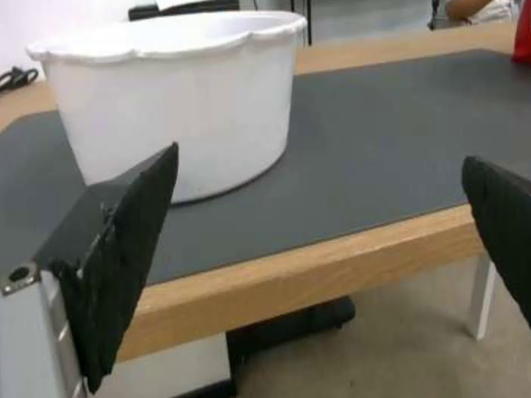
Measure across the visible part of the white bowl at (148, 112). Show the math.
Actual size ≈ 18.7 cm
Edge pixels: (64, 124), (291, 92)
Size in the image = √((291 - 64)² + (124 - 92)²) = 229 px
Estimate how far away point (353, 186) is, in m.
0.316
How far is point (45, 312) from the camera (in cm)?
7.3
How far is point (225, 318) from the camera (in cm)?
24.6
